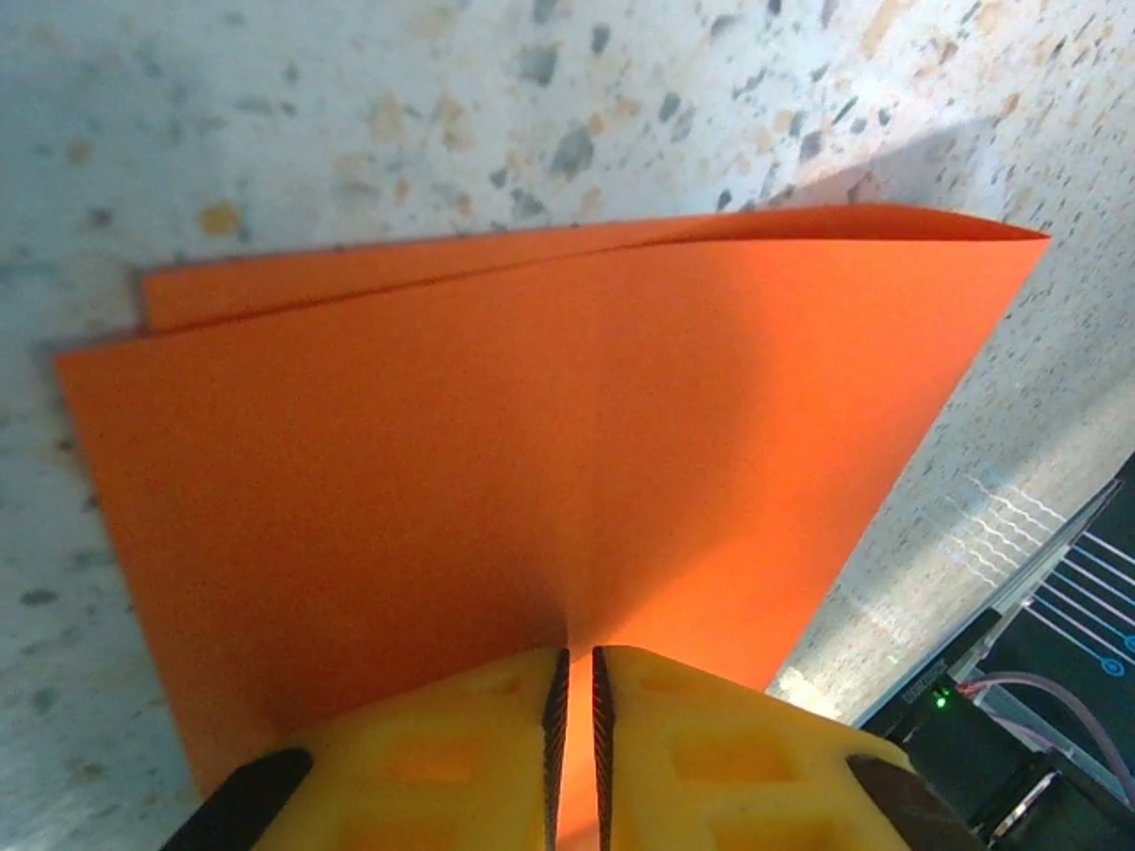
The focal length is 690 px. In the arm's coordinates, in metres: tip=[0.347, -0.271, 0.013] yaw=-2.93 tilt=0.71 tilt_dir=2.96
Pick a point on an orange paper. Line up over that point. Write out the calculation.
Orange paper: at (403, 465)
Spot straight below the gripper: (573, 674)
Gap right in the image ≈ -0.016 m
Gap up in the image ≈ 0.049 m
Image right, in the arm's axes = (cos(yaw), sin(yaw)) = (cos(-2.93), sin(-2.93)) = (-0.978, -0.210)
Image up, in the arm's axes = (-sin(yaw), cos(yaw)) = (0.210, -0.978)
Move = gap right · image right + gap up · image up = -0.016 · (-0.978, -0.210) + 0.049 · (0.210, -0.978) = (0.026, -0.045) m
Goal = tip + move = (0.347, -0.271) + (0.026, -0.045) = (0.373, -0.316) m
Distance to move = √(0.026² + (-0.045)²) = 0.052 m
Already lined up (within 0.02 m)? 0.052 ≥ 0.02, so no
